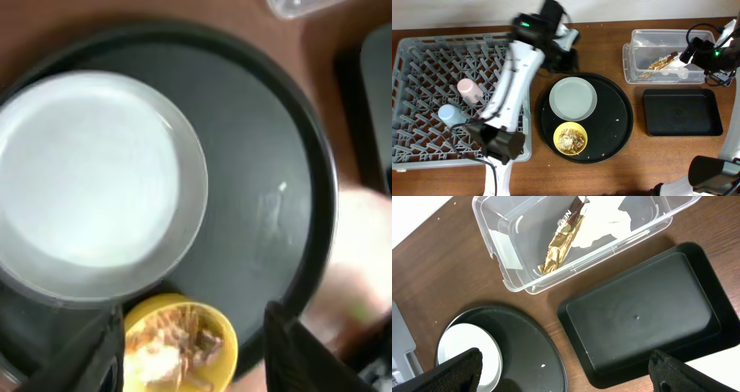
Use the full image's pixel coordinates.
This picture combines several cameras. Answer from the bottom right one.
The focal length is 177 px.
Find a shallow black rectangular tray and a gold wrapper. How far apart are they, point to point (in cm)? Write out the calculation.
Shallow black rectangular tray: at (648, 315), depth ≈ 34.0 cm
Gold wrapper: at (563, 240), depth ≈ 32.8 cm
Gap in the image plane ≈ 21.6 cm
Depth gap = 34.0 − 32.8 = 1.2 cm
Total distance = √(gap in the image plane² + depth gap²) = √(21.6² + 1.2²) = 21.6 cm
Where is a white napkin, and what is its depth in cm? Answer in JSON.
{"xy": [610, 223], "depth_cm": 32.7}
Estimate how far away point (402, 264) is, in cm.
49.4
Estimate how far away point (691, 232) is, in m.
0.315
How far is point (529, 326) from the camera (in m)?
0.402
